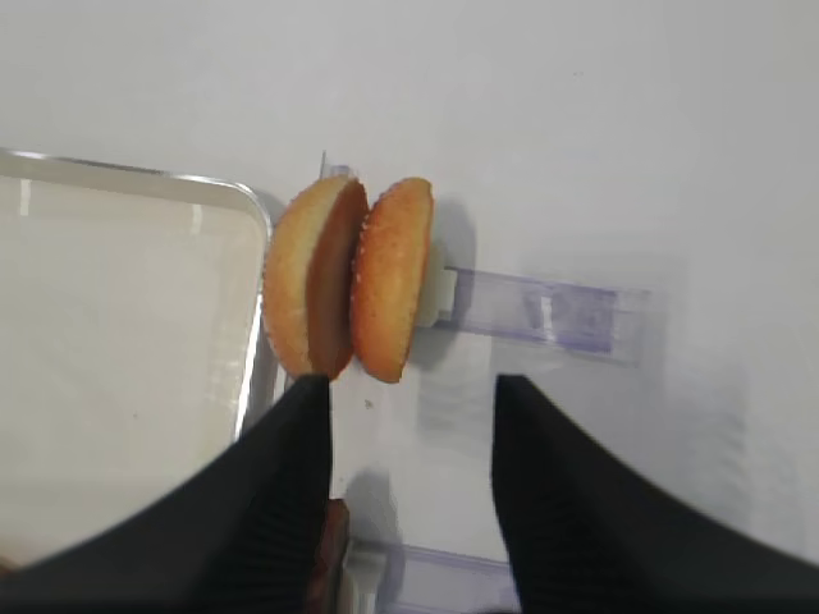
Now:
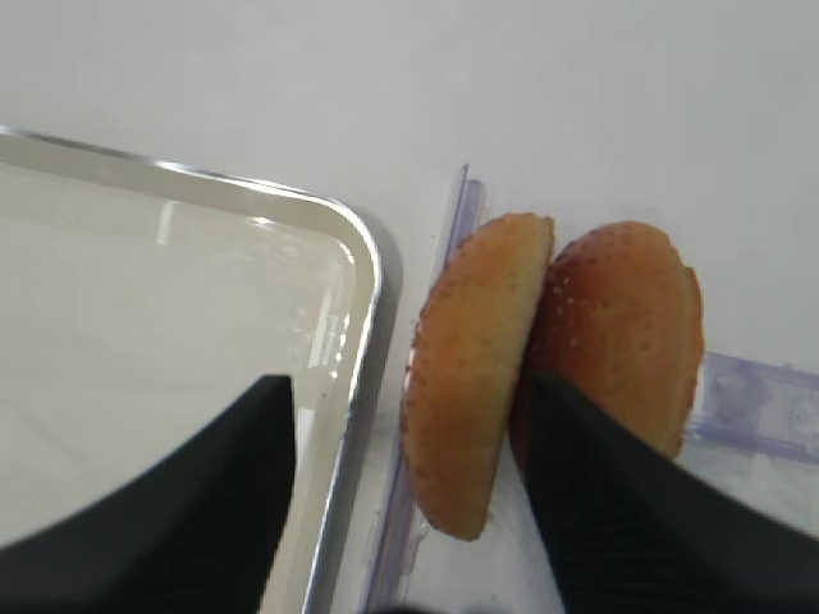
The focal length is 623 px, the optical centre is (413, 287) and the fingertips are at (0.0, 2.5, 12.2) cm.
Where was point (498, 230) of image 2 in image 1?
[314, 185]
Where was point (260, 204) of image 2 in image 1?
[192, 191]
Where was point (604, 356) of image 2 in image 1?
[375, 254]
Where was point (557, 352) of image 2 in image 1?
[356, 259]
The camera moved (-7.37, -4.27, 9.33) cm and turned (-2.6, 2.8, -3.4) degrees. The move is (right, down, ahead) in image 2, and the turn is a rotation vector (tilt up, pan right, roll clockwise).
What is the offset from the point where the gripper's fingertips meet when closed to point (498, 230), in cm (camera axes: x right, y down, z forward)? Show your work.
In image 1: (314, 185)
Lens distortion: small
Without the rotation = (314, 185) rotated by (2.6, -2.8, 3.4) degrees = (289, 148)
Parallax in x = 289 - 498 = -209 px
Pixels from centre = 289 - 413 = -124 px
Depth = (focal length · move right - pixels from centre · move ahead) / parallax = (623 · (-7.37) - (-124) · 9.33) / (-209) = (-4591.51 - (-1156.92)) / (-209) = -3434.59 / (-209) = 16.4 cm
Right of the camera = (x - centre x) · depth / focal length = (498 - 413) · 16.4 / 623 = 2.2 cm
Down from the camera = (y - centre y) · depth / focal length = (230 - 287) · 16.4 / 623 = -1.5 cm
From the fingertips = (right, down, depth) - fingertips = (2.2, -1.5, 16.4) - (0.0, 2.5, 12.2) = (2.2, -4.0, 4.2) cm
Between the fingers? no
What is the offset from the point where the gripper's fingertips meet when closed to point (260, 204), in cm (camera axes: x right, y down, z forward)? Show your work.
In image 1: (192, 191)
Lens distortion: small
Without the rotation = (192, 191) rotated by (2.6, -2.8, 3.4) degrees = (162, 145)
Parallax in x = 162 - 260 = -98 px
Pixels from centre = 162 - 413 = -251 px
Depth = (focal length · move right - pixels from centre · move ahead) / parallax = (623 · (-7.37) - (-251) · 9.33) / (-98) = (-4591.51 - (-2341.83)) / (-98) = -2249.68 / (-98) = 23.0 cm
Right of the camera = (x - centre x) · depth / focal length = (260 - 413) · 23.0 / 623 = -5.6 cm
Down from the camera = (y - centre y) · depth / focal length = (204 - 287) · 23.0 / 623 = -3.1 cm
From the fingertips = (right, down, depth) - fingertips = (-5.6, -3.1, 23.0) - (0.0, 2.5, 12.2) = (-5.6, -5.6, 10.8) cm
Between the fingers? no
